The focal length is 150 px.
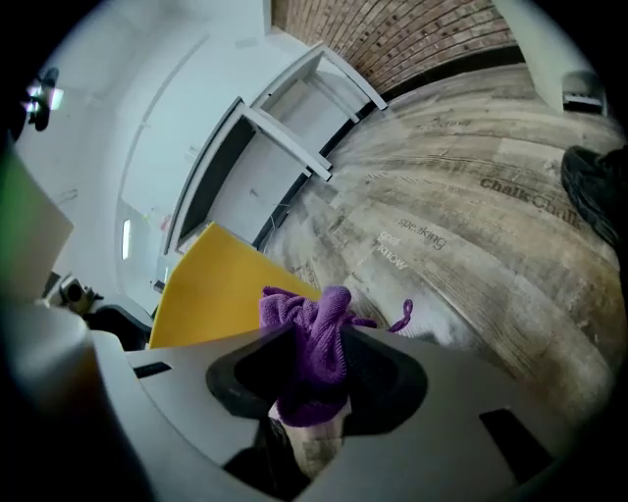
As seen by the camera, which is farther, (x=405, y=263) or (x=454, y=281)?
(x=405, y=263)

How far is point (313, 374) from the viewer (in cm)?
8.5

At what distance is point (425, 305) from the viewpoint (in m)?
0.190

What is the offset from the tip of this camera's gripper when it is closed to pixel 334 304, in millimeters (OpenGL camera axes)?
(19, 16, 2)

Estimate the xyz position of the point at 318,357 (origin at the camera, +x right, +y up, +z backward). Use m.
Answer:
(0.000, -0.070, -0.088)

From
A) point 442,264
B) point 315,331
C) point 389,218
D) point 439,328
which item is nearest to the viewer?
point 315,331

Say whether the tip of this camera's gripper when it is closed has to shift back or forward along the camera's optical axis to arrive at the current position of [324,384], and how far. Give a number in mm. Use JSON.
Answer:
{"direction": "back", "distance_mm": 25}

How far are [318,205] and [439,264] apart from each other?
0.689 metres

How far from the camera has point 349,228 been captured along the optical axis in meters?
0.452

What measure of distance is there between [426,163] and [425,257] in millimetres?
287

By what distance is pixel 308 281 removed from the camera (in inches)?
19.23

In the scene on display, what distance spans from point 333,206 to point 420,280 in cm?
50.1

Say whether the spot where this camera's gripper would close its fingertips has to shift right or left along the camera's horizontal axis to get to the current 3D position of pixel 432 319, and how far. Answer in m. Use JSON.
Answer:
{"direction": "right", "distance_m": 0.172}

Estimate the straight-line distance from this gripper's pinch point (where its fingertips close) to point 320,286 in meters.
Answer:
0.321

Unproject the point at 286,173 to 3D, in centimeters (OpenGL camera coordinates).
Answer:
(-34.3, 86.8, -147.0)

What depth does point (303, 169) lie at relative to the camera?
1486 mm

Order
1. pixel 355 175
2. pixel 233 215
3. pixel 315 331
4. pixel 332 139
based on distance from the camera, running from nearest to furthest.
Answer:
pixel 315 331 → pixel 355 175 → pixel 332 139 → pixel 233 215

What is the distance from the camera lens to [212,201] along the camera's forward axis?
53.30 inches

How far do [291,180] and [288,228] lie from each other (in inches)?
31.36

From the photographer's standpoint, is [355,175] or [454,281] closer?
[454,281]

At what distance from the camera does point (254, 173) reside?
1.387m

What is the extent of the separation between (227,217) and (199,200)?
0.595m

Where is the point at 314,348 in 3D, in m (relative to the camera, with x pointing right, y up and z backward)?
(-0.002, -0.065, -0.091)

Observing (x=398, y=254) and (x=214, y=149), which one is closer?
(x=398, y=254)

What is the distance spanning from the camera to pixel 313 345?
92 millimetres

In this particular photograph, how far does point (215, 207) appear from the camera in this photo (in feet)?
4.726

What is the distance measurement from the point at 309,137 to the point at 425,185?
1515mm
